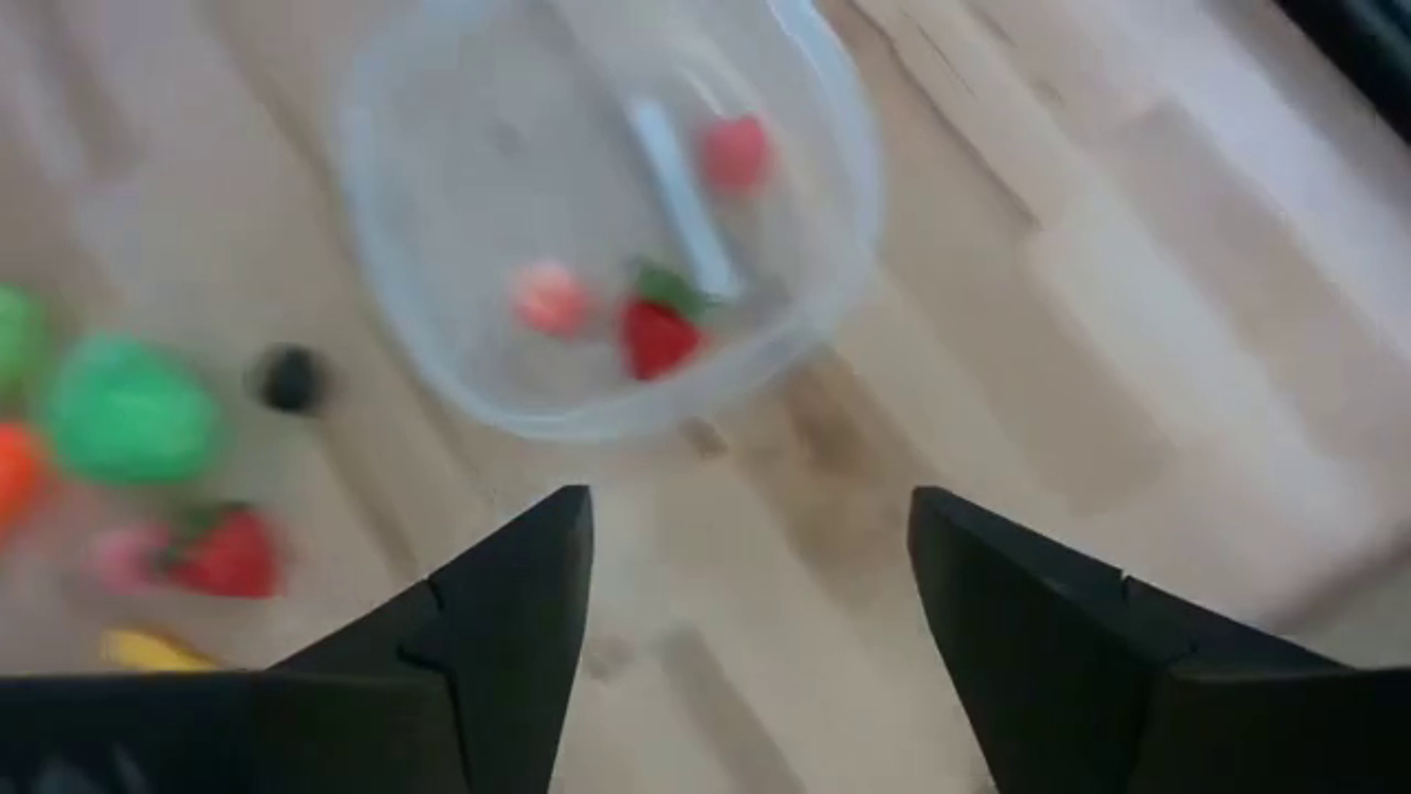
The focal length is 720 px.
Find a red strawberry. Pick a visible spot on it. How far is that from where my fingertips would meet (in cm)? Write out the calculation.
Where the fingertips would meet: pixel (771, 521), depth ≈ 10.9 cm
Red strawberry: pixel (658, 334), depth ≈ 24.6 cm
Ahead = object depth − fingertip depth = 24.6 − 10.9 = 13.7 cm
Right of the fingertips ≈ -2.6 cm
Down from the fingertips ≈ -4.1 cm
Total distance = √(ahead² + right² + down²) = √(13.7² + (-2.6)² + (-4.1)²) = 14.5 cm
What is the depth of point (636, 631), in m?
0.264
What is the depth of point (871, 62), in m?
0.288
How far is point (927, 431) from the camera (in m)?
0.267
